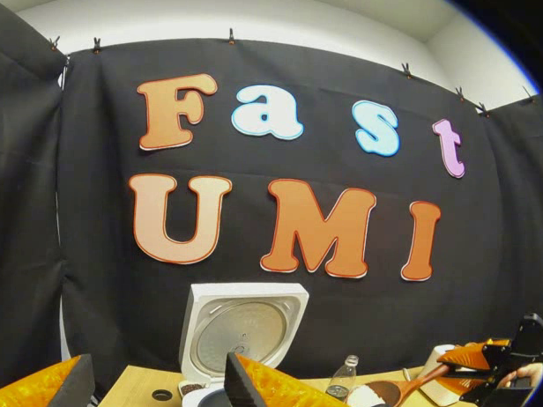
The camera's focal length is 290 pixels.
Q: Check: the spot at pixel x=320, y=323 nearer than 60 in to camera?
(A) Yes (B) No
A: A
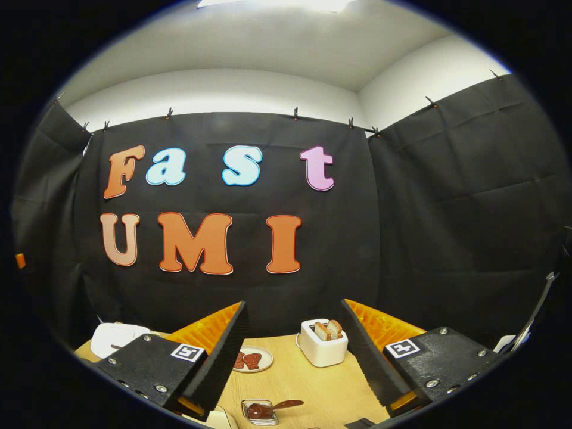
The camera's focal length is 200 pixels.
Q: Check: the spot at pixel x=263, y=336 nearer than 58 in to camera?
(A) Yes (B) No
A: A
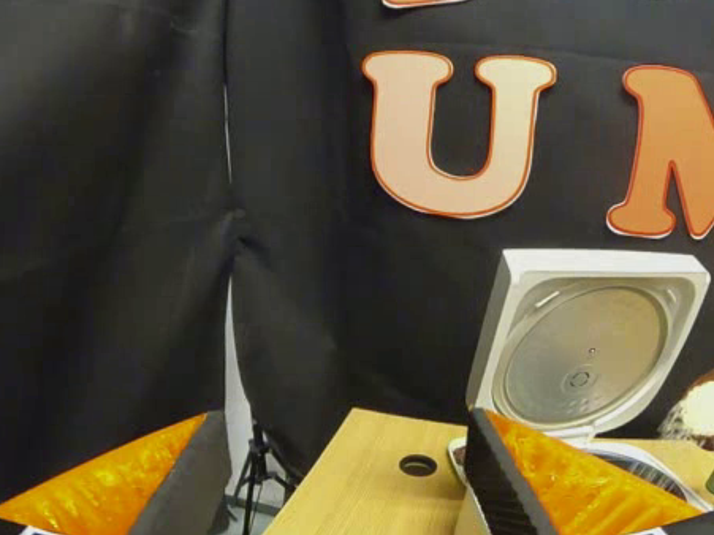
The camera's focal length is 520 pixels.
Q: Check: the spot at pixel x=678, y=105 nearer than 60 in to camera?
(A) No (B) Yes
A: B
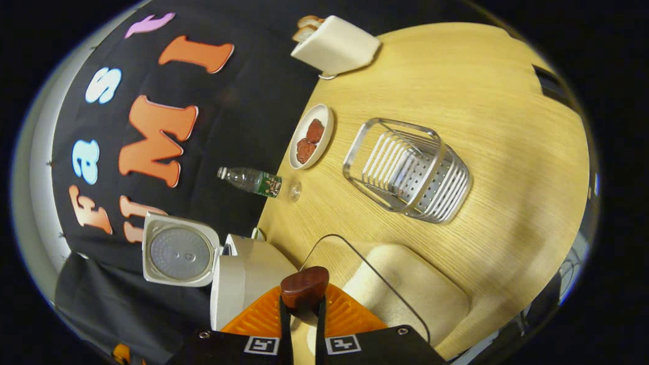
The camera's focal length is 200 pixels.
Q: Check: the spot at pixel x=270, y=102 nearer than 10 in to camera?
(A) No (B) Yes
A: A
